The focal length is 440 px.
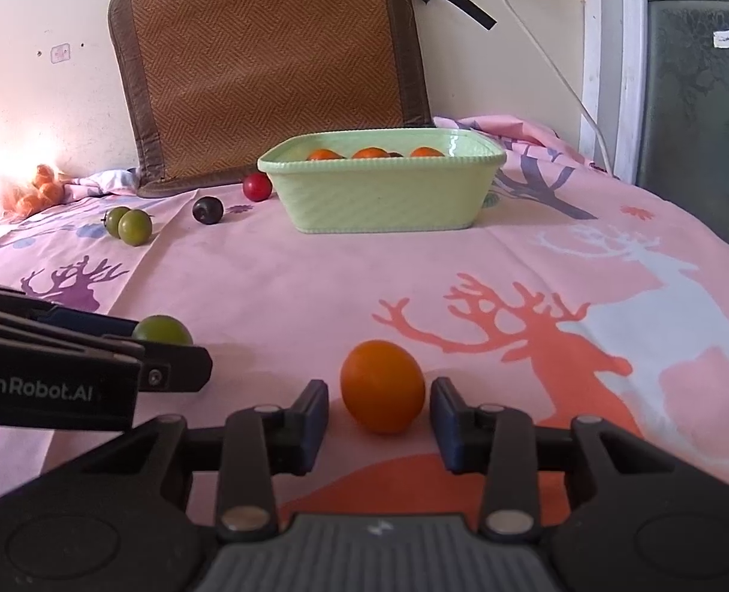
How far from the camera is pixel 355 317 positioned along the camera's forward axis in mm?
212

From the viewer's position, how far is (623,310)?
0.202m

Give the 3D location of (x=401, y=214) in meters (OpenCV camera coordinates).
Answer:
(0.024, -0.053, 0.289)

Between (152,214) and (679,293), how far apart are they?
0.418 meters

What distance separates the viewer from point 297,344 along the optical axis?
0.195 meters

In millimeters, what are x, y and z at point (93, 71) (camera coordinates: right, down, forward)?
(-365, -297, 463)

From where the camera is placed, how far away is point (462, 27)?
1.634 feet

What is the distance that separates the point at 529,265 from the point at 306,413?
187 mm

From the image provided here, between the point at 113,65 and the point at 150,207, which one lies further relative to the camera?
the point at 113,65

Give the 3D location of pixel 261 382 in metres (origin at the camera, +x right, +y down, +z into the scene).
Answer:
(-0.041, 0.035, 0.175)

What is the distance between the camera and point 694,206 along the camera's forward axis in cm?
41.3

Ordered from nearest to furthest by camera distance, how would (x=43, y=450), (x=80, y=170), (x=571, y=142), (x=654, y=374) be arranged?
(x=43, y=450) < (x=654, y=374) < (x=80, y=170) < (x=571, y=142)

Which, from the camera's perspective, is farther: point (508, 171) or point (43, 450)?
point (508, 171)

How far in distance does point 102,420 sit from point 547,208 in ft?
1.094

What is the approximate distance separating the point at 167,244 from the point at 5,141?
471 mm

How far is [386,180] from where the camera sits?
0.271m

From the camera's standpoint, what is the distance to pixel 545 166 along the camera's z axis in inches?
16.57

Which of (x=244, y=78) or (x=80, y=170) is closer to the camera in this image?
(x=244, y=78)

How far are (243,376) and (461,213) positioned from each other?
181mm

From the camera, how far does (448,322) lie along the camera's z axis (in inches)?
8.02

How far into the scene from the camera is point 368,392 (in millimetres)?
127

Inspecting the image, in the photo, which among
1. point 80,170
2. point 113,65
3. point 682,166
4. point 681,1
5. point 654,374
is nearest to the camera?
point 654,374

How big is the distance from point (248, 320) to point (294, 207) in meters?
0.107
